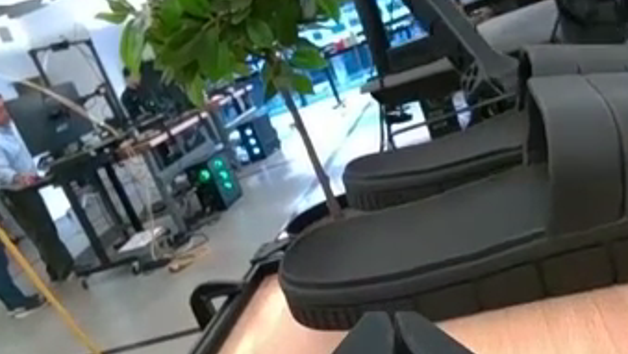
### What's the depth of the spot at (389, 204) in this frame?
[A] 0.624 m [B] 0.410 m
B

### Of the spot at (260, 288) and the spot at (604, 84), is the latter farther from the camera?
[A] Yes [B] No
B

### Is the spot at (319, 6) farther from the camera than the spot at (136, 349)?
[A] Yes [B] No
B

